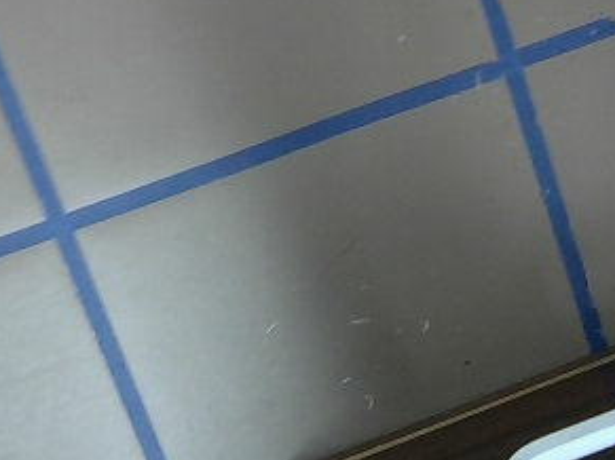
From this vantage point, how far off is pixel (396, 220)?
19.7 in.
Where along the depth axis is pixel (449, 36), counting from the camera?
19.3 in.
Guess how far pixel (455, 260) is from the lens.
19.9 in.
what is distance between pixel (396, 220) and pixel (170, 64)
5.4 in.
